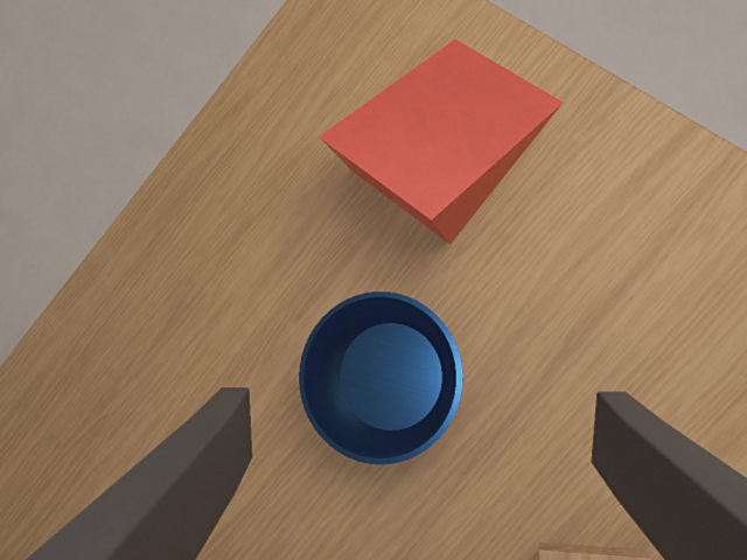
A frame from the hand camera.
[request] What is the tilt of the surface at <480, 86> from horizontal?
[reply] Roughly 28 degrees
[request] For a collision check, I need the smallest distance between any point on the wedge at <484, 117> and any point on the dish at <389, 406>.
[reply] Roughly 4.3 centimeters
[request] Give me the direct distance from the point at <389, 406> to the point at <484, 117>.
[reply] Roughly 19.5 centimeters
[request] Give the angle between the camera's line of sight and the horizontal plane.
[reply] Roughly 70 degrees
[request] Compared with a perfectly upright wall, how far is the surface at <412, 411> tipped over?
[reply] Roughly 90 degrees
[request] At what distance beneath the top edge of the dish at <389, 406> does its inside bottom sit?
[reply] Roughly 2.8 centimeters
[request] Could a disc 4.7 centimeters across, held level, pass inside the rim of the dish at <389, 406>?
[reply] Yes
